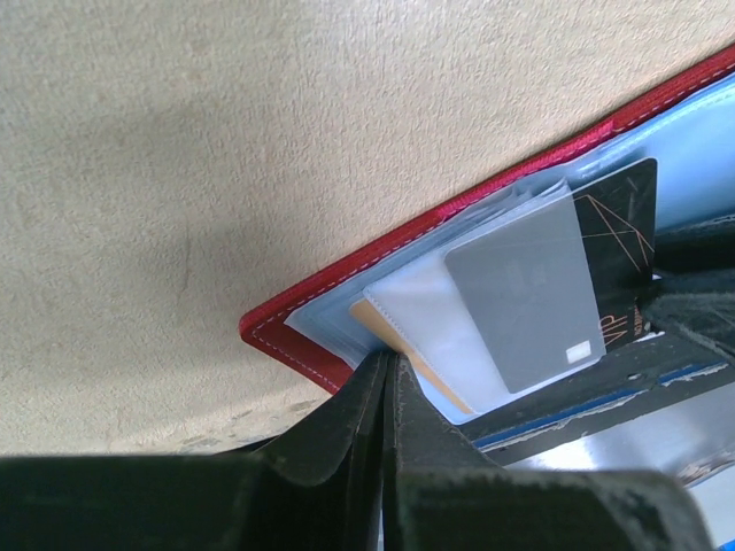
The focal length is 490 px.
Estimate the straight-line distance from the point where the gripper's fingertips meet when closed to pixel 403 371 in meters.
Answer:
0.026

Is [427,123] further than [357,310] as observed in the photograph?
No

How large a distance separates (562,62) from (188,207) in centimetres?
7.7

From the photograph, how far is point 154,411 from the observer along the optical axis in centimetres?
14.6

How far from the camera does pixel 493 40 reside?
0.086 metres

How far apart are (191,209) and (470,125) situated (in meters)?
0.057

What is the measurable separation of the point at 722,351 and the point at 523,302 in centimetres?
5.8

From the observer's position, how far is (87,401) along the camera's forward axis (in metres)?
0.133

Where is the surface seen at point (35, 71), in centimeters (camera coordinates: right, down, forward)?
(-4.5, -2.8, 7.2)

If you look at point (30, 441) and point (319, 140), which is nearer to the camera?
point (319, 140)

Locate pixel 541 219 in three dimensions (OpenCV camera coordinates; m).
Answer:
(0.043, -0.014, 0.117)

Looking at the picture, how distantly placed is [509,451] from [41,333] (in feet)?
0.743

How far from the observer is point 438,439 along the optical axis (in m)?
0.081

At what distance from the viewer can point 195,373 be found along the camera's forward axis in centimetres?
13.8

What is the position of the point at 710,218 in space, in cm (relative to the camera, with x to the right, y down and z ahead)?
(10.0, -1.7, 13.4)

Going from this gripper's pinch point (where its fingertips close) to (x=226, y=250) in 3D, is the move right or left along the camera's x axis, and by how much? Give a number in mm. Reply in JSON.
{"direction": "left", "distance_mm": 35}

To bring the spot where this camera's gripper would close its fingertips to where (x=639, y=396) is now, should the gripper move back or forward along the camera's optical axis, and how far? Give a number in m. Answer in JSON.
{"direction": "forward", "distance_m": 0.118}

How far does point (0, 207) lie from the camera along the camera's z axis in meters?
0.086

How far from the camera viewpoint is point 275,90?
0.083 m

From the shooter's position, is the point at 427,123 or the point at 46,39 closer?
the point at 46,39

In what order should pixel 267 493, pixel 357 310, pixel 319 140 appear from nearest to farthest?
pixel 267 493 → pixel 319 140 → pixel 357 310

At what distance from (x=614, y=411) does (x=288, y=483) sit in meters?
0.286

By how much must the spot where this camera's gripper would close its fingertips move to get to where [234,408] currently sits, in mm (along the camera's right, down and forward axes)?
(-47, 16, 10)

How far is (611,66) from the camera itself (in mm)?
97

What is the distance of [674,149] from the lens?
0.111m

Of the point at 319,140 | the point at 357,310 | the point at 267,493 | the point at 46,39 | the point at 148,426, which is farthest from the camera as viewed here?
the point at 148,426

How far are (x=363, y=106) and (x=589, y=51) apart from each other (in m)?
0.046
